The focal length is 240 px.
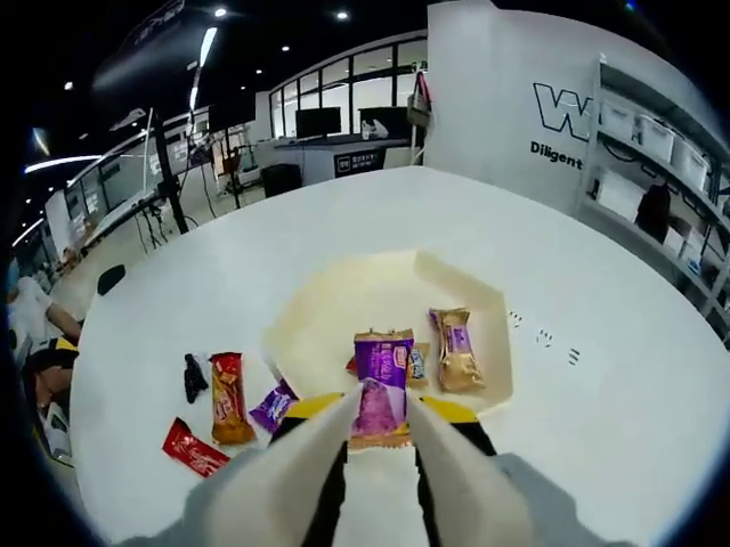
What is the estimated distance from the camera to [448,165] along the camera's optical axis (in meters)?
2.129

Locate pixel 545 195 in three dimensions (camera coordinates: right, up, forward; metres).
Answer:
(1.546, 0.841, 1.685)

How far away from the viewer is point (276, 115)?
464.3cm

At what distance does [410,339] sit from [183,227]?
856 mm

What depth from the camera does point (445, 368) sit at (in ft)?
0.553

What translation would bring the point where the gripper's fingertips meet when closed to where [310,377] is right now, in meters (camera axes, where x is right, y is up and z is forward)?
(-0.064, -0.017, 0.048)

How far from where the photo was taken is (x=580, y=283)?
0.286 m

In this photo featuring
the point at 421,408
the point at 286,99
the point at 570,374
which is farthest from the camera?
the point at 286,99

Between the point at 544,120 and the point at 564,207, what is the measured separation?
827 mm

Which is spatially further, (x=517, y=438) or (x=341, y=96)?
(x=341, y=96)

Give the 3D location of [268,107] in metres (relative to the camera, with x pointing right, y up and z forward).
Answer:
(-2.851, 4.720, 4.505)

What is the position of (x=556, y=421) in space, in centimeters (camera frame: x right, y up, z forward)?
(15.3, -11.5, 13.8)

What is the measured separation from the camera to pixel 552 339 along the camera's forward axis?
0.680 feet

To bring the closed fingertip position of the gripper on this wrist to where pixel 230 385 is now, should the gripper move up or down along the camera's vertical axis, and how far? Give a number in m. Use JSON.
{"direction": "down", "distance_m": 0.024}

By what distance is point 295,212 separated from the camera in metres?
0.467

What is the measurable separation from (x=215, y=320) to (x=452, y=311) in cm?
25.6

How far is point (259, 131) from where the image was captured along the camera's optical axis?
4.703 m

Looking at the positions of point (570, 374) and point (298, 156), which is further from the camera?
point (298, 156)

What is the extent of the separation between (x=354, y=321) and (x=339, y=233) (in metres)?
0.207

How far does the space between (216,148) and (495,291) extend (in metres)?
5.950

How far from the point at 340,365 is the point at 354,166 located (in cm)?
205.8

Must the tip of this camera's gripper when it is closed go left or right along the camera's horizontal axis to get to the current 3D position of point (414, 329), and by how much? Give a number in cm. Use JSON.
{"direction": "right", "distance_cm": 2.3}

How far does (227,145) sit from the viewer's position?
1721mm

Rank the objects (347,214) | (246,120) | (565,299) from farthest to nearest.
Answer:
(246,120) → (347,214) → (565,299)

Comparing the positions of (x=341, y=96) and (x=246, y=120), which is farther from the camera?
(x=341, y=96)

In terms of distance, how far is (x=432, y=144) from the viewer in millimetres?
2065

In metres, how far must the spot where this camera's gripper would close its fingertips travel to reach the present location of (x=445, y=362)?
0.058
